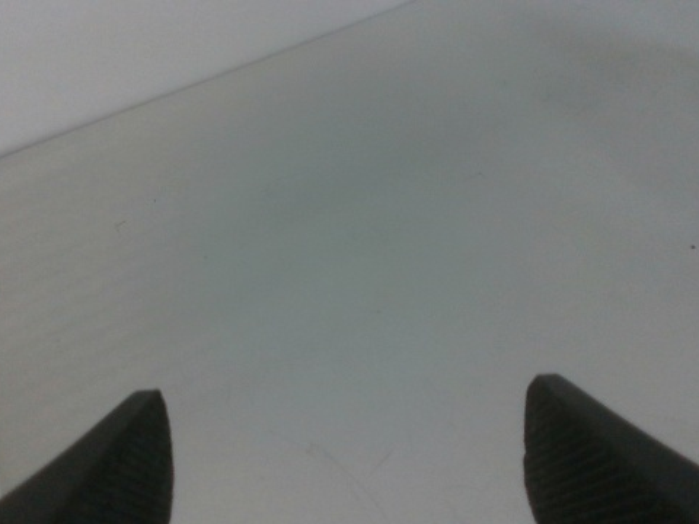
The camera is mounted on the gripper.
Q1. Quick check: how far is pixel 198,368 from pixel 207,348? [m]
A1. It comes to 0.015 metres.

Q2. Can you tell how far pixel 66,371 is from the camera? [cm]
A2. It's about 43.1 centimetres away.

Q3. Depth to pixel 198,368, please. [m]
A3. Somewhere near 0.427 metres.

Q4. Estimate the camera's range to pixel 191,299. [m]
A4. Around 0.460 metres.

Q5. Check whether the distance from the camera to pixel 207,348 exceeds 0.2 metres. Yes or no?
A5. Yes.

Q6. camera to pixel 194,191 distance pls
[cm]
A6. Around 52.2 centimetres.

